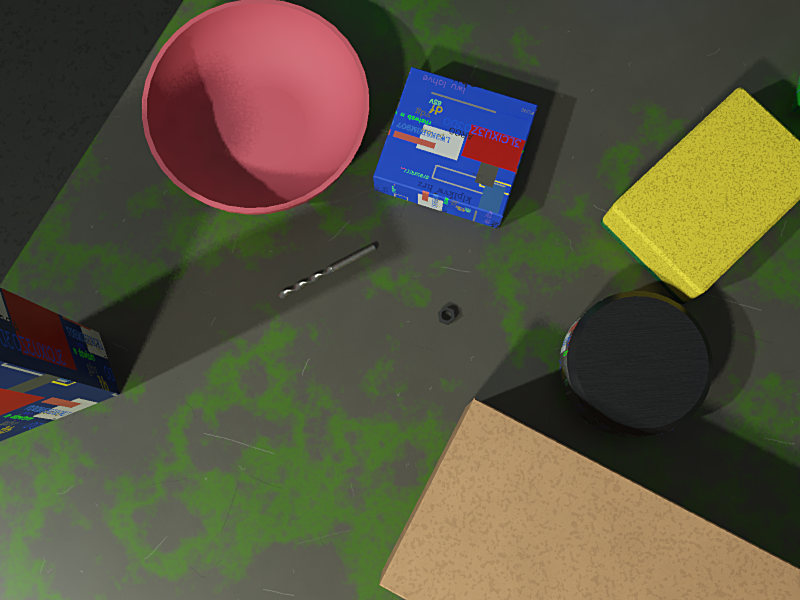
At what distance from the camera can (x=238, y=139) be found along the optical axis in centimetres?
57.9

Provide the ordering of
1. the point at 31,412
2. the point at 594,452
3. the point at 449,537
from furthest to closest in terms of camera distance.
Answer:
1. the point at 594,452
2. the point at 31,412
3. the point at 449,537

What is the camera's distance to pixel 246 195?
0.563m

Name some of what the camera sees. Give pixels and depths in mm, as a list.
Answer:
- sponge [709,197]: 537 mm

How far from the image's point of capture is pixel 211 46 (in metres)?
0.574

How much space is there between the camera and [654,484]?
541mm

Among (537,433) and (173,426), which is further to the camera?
(173,426)

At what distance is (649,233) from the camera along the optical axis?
1.747 ft

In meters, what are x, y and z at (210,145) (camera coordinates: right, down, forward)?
(-0.122, -0.099, 0.578)

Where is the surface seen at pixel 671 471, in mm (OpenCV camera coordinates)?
(164, 104, 543)

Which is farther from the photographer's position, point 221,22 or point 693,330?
point 221,22

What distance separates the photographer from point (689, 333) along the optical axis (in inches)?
20.59

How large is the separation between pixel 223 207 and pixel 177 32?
0.383 ft

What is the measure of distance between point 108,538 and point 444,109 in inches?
12.99

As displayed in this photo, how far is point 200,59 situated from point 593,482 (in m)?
0.354

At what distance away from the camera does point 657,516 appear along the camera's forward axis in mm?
470

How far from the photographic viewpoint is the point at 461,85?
1.836ft

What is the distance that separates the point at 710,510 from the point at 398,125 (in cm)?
30.0
